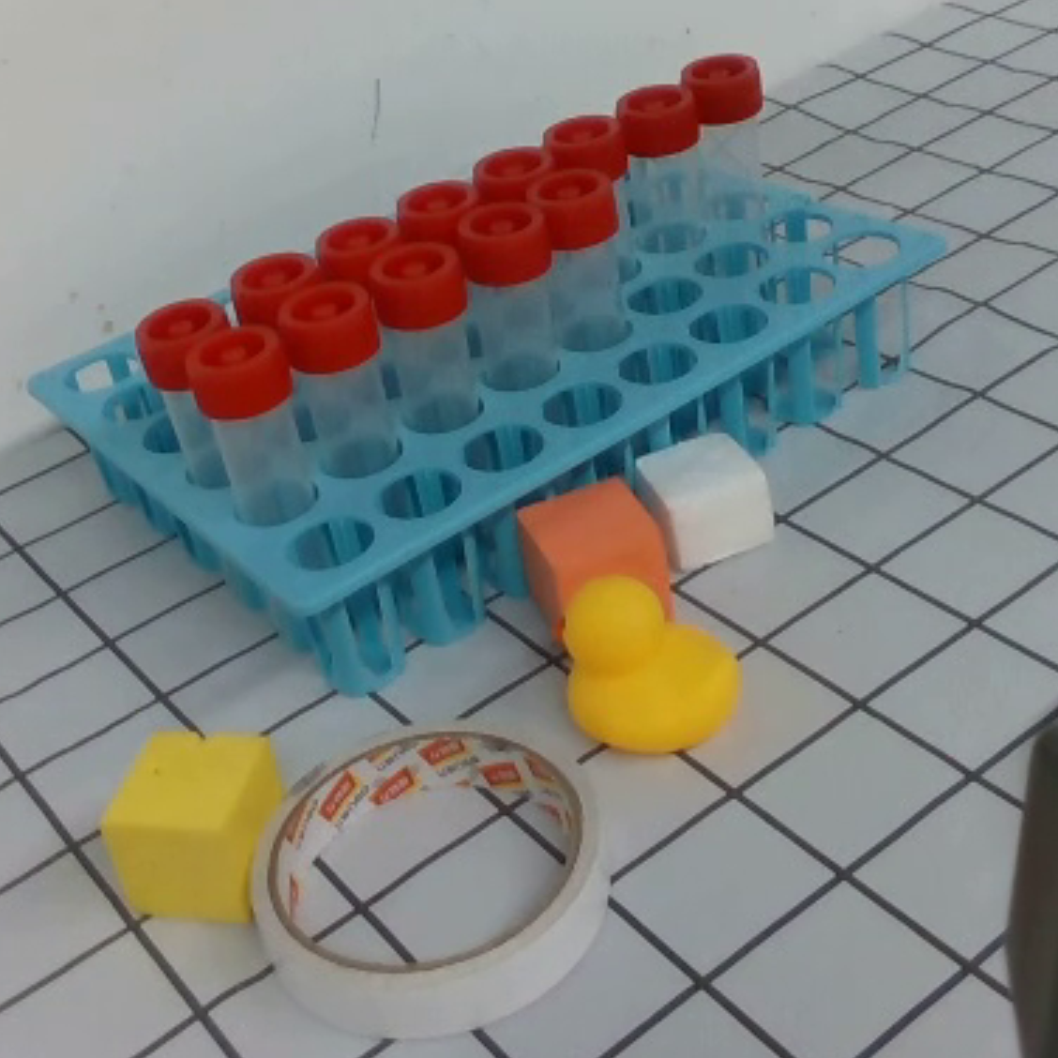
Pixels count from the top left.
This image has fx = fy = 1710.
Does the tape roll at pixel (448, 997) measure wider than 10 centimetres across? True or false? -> False
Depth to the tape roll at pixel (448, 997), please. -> Approximately 39.6 centimetres.
